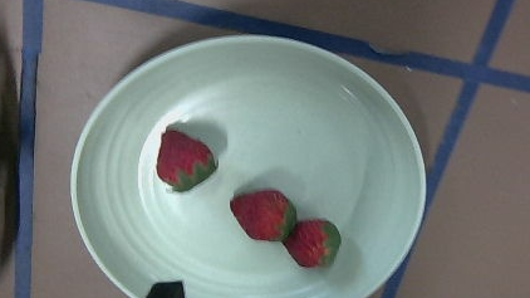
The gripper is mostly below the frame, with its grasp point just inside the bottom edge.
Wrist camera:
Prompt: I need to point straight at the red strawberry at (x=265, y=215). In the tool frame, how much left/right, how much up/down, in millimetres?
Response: 46mm left; 33mm down.

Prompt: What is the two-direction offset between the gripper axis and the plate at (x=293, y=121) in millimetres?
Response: 30mm left; 19mm up.

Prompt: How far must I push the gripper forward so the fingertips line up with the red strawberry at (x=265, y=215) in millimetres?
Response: 171mm.

